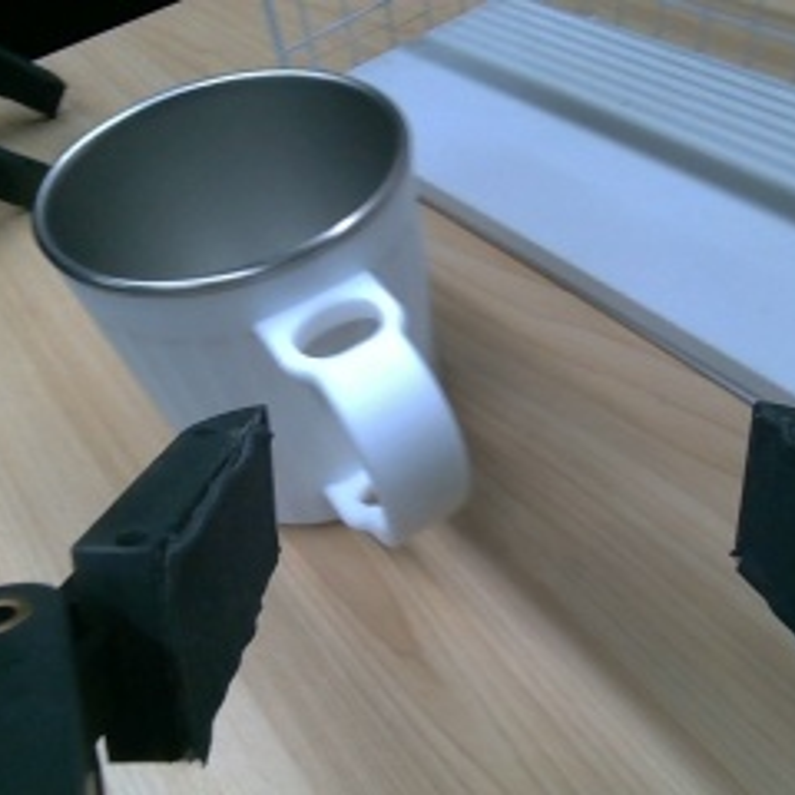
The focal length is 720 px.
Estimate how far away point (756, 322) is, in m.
0.23
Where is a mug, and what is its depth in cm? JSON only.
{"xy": [260, 197], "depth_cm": 19.3}
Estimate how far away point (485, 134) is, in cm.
31.7
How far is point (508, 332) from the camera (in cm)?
26.1
